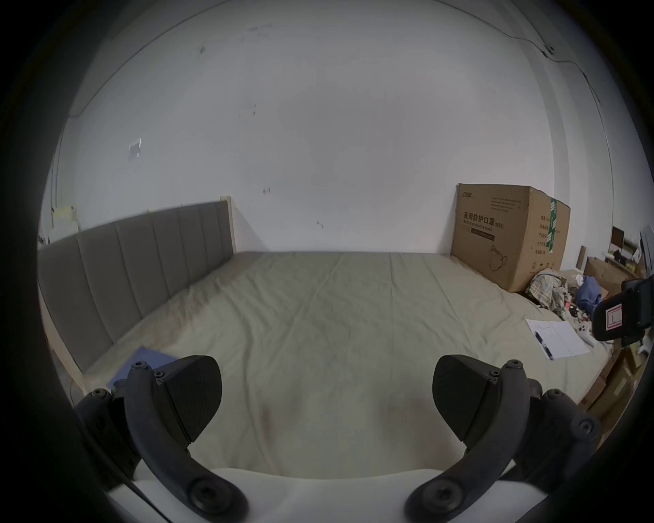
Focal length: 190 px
distant one of point <322, 261>, point <342, 308>: point <322, 261>
direct distance point <332, 251>–point <240, 392>: 1000 mm
d_depth(point <438, 178>, point <240, 392>): 738 mm
point <311, 122> depth value: 959 mm
camera-to-point <292, 152> distance: 1029 mm
depth to point <332, 251>: 1218 mm
real distance point <322, 261> to point <292, 152>: 680 mm
